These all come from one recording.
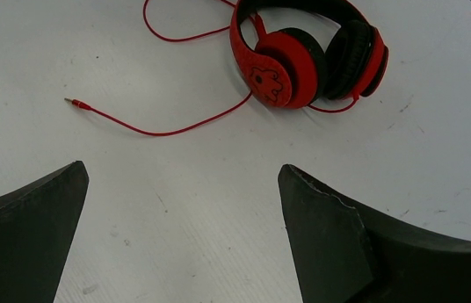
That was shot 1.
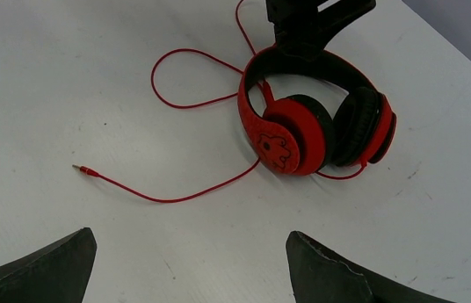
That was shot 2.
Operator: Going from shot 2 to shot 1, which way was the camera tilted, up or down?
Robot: down
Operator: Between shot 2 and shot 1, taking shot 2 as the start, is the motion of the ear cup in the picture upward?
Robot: yes
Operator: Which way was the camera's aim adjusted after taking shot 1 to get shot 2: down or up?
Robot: up
